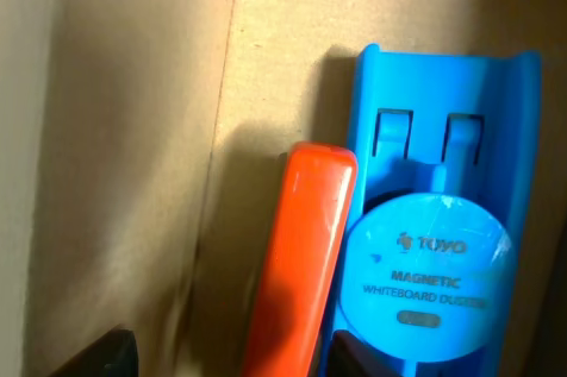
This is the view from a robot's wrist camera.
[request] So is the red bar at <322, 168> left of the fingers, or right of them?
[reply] right
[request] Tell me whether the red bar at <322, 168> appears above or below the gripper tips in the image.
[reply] above
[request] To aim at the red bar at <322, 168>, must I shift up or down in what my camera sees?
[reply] up
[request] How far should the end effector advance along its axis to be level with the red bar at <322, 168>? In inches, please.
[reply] 1.2
